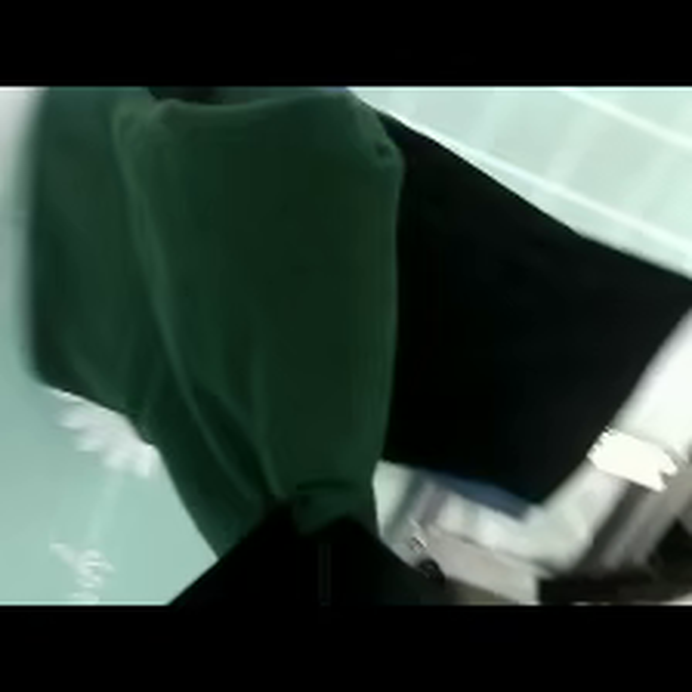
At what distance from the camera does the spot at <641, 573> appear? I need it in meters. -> 0.497
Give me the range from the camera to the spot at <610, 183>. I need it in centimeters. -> 42.5
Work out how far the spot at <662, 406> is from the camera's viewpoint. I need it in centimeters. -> 46.6
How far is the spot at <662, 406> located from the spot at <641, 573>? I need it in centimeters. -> 12.2
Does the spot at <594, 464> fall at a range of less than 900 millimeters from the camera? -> Yes
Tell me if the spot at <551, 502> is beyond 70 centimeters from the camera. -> No
